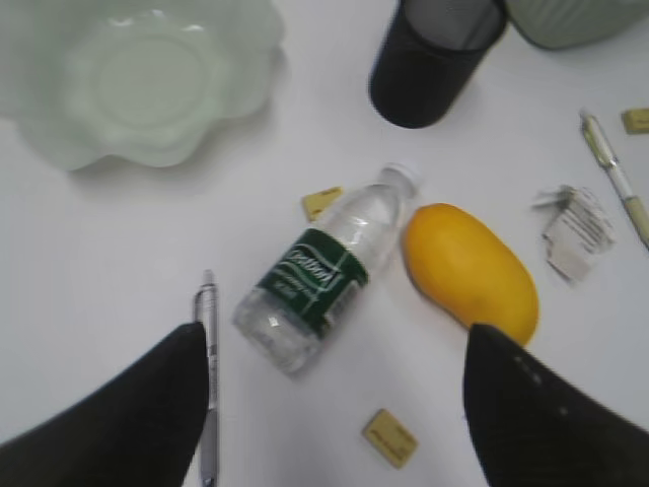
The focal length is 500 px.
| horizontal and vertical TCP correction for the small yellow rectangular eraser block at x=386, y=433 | 38mm to the right / 177mm down |
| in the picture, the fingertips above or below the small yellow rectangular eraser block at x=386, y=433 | above |
